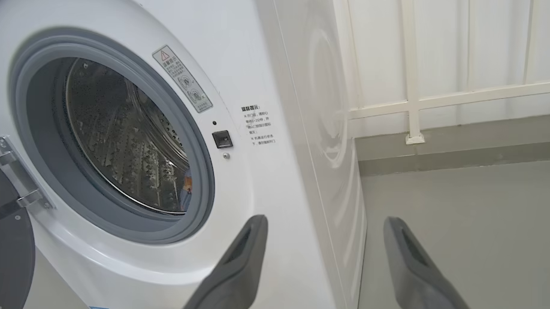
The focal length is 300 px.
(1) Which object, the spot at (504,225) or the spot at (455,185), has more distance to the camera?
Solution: The spot at (455,185).
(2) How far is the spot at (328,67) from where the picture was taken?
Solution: 50.2 cm.
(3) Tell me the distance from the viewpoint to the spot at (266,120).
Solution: 33.5 cm.
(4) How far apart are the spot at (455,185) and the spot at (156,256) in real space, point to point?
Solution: 87.1 cm.
